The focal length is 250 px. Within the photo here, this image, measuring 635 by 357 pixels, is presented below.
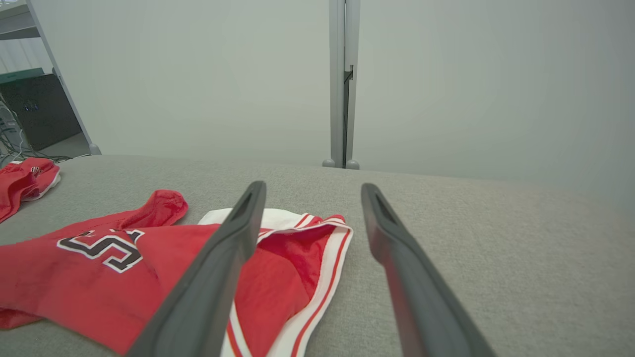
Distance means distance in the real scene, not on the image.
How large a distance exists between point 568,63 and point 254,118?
743 mm

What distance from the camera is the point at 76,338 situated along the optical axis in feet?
0.58

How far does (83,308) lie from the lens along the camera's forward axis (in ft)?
0.55

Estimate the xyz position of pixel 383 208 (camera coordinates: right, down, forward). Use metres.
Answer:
(0.026, 0.012, 0.091)

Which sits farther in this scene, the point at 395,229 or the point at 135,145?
the point at 135,145

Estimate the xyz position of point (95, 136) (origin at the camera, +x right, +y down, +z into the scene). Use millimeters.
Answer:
(-849, -151, 907)

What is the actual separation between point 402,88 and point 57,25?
1062mm

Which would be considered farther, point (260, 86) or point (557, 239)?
point (260, 86)

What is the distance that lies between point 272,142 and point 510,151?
62.9cm

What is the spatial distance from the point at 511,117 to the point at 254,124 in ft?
2.15

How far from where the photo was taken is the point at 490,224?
27.4 cm

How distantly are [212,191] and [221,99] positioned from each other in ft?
1.47

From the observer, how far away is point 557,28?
0.45 m

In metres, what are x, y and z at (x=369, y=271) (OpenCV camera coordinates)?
(0.049, 0.087, 0.220)

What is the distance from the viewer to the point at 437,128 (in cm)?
60.2

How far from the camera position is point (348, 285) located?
0.687 feet

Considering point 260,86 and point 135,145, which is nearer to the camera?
point 260,86

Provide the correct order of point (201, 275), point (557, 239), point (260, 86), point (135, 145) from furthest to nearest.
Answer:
1. point (135, 145)
2. point (260, 86)
3. point (557, 239)
4. point (201, 275)

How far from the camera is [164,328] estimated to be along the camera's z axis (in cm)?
5.2

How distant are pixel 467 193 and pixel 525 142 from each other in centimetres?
37.9

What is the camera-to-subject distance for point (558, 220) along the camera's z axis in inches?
11.02

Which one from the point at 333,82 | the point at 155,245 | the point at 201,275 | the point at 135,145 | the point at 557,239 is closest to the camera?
the point at 201,275

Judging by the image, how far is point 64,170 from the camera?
45.8 cm
